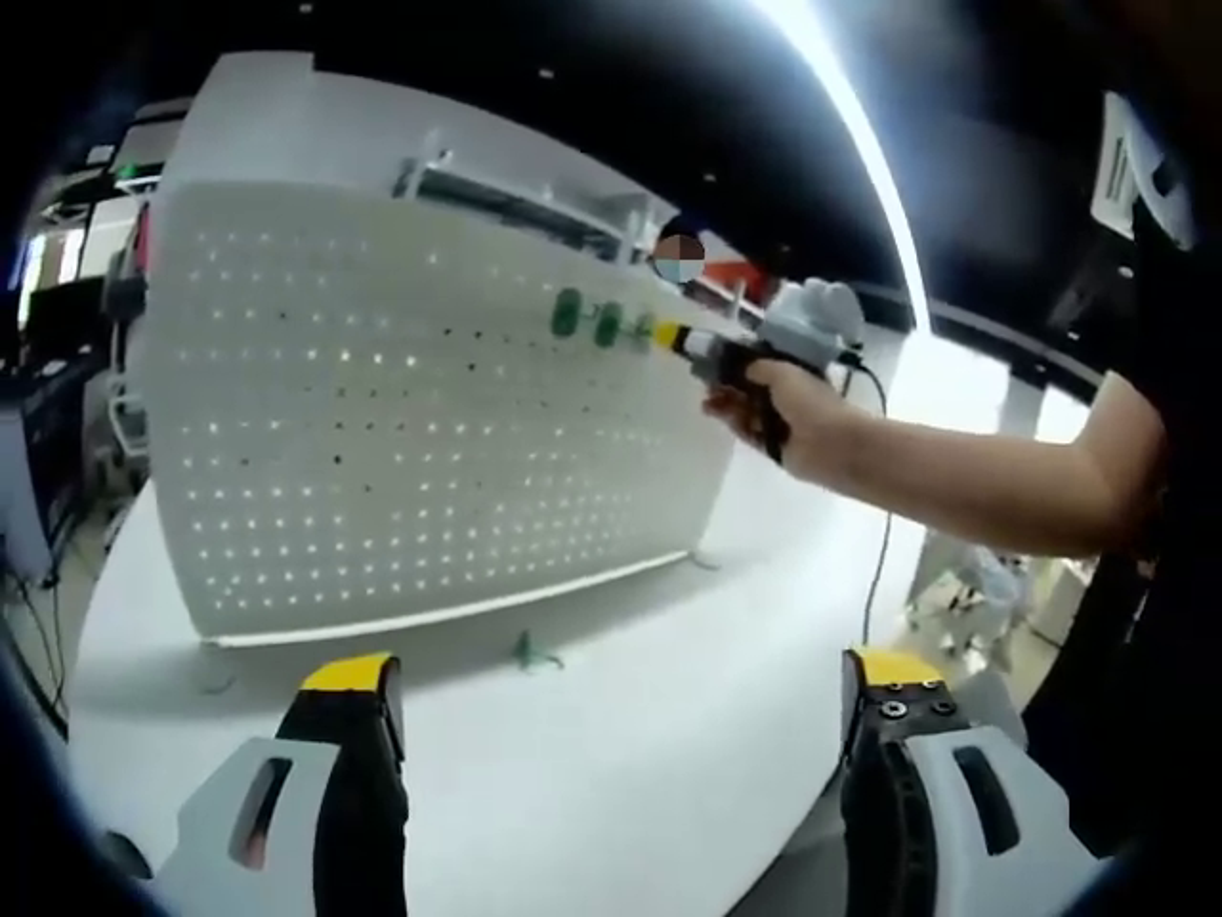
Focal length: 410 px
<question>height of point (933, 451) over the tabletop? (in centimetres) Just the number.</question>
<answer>30</answer>
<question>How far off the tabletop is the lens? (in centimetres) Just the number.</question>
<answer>30</answer>
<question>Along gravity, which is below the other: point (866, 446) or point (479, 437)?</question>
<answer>point (479, 437)</answer>
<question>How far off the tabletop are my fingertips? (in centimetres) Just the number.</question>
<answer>22</answer>
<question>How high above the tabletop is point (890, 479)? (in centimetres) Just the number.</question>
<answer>27</answer>
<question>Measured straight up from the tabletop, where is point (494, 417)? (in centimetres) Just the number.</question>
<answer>22</answer>
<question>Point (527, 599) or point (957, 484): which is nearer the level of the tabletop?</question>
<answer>point (527, 599)</answer>
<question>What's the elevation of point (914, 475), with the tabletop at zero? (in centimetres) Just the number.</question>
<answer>28</answer>
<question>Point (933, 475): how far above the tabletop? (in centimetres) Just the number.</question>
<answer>29</answer>
